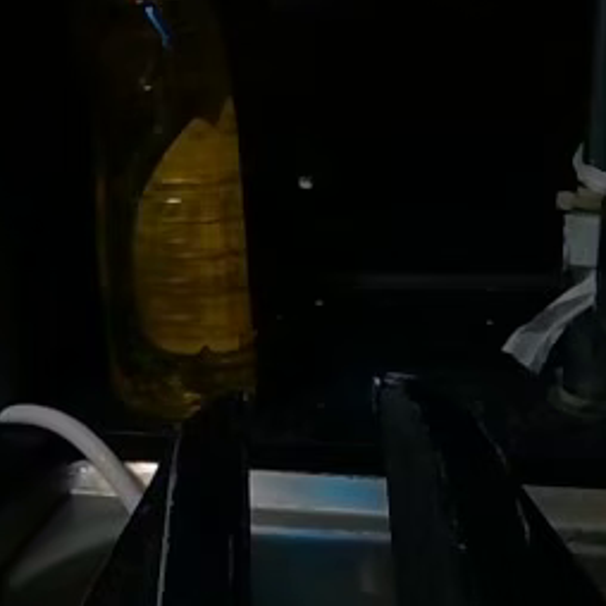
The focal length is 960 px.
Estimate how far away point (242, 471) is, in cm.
9.0
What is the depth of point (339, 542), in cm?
42.8
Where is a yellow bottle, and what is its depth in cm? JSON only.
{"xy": [168, 130], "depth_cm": 45.5}
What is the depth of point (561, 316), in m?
0.406
